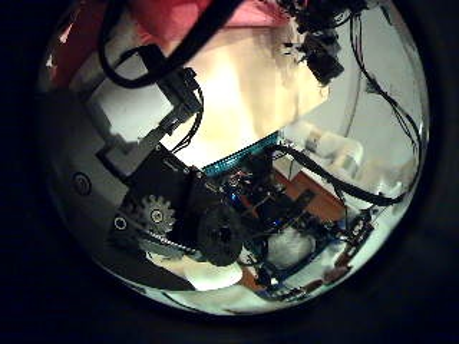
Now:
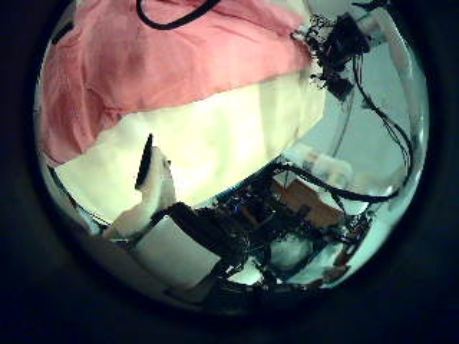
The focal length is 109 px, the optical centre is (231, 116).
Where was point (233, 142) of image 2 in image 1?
[216, 100]
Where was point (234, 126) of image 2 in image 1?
[217, 81]
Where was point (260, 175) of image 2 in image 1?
[258, 156]
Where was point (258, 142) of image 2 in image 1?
[249, 107]
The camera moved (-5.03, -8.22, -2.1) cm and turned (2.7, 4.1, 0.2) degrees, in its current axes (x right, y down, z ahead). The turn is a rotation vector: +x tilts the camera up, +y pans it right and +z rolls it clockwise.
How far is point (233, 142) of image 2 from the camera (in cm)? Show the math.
In image 1: (216, 100)
Lens distortion: small
Corrected for the turn = (216, 100) rotated by (-2.7, -4.1, -0.2) degrees = (208, 105)
Parallax in y = 105 − 142 = -37 px
Pixels from centre = 105 − 116 = -11 px
Depth = (focal length × move down − pixels from centre × move ahead) / parallax = (109 × (-8.22) − (-11) × (-2.1)) / (-37) = (-895.98 − 23.1) / (-37) = -919.08 / (-37) = 24.8 cm
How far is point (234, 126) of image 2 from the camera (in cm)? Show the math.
In image 1: (217, 81)
Lens distortion: small
Corrected for the turn = (217, 81) rotated by (-2.7, -4.1, -0.2) degrees = (209, 86)
Parallax in y = 86 − 126 = -40 px
Pixels from centre = 86 − 116 = -30 px
Depth = (focal length × move down − pixels from centre × move ahead) / parallax = (109 × (-8.22) − (-30) × (-2.1)) / (-40) = (-895.98 − 63) / (-40) = -958.98 / (-40) = 24.0 cm
